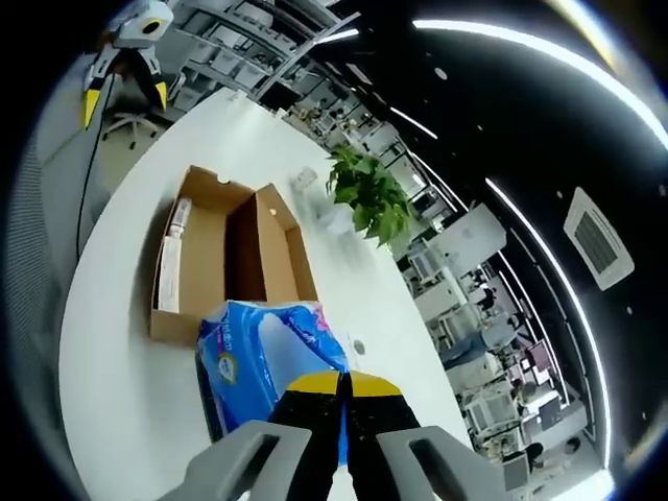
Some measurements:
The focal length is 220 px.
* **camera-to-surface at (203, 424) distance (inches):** 7
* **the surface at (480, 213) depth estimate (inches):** 192
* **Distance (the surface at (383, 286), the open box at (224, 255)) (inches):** 25
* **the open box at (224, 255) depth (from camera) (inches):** 15
